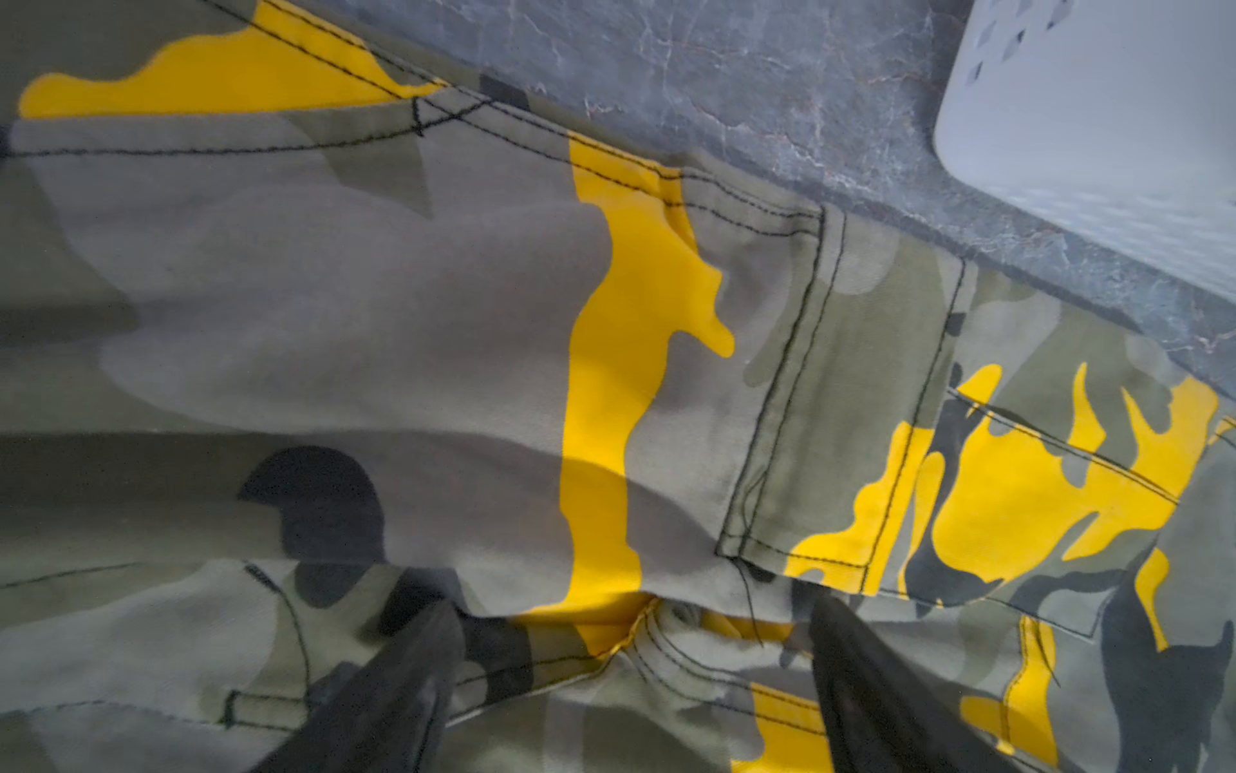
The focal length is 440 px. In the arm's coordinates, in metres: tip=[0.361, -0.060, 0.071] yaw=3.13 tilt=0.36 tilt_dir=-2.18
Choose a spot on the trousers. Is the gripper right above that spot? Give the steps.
Trousers: pixel (401, 301)
Where the gripper would land: (593, 538)
Gap right in the picture: about -0.050 m
Gap up in the picture: about 0.066 m
Picture right, in the arm's axes = (cos(yaw), sin(yaw)) = (cos(3.13), sin(3.13)) = (-1.000, 0.012)
Picture up, in the arm's axes = (-sin(yaw), cos(yaw)) = (-0.012, -1.000)
Move = gap right * picture right + gap up * picture up = -0.050 * (-1.000, 0.012) + 0.066 * (-0.012, -1.000) = (0.049, -0.067) m
New position = tip + move = (0.361, -0.060) + (0.049, -0.067) = (0.410, -0.127) m
Length of the move = sqrt(0.049^2 + (-0.067)^2) = 0.083 m
Lined up (within 0.02 m)? 0.083 >= 0.02, so no
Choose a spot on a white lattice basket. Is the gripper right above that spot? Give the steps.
White lattice basket: pixel (1103, 134)
Where the gripper would land: (593, 538)
Gap right in the picture: about 0.108 m
Gap up in the picture: about 0.100 m
Picture right, in the arm's axes = (cos(yaw), sin(yaw)) = (cos(3.13), sin(3.13)) = (-1.000, 0.012)
Picture up, in the arm's axes = (-sin(yaw), cos(yaw)) = (-0.012, -1.000)
Move = gap right * picture right + gap up * picture up = 0.108 * (-1.000, 0.012) + 0.100 * (-0.012, -1.000) = (-0.109, -0.099) m
New position = tip + move = (0.361, -0.060) + (-0.109, -0.099) = (0.252, -0.159) m
Length of the move = sqrt((-0.109)^2 + (-0.099)^2) = 0.147 m
Lined up (within 0.02 m)? 0.147 >= 0.02, so no
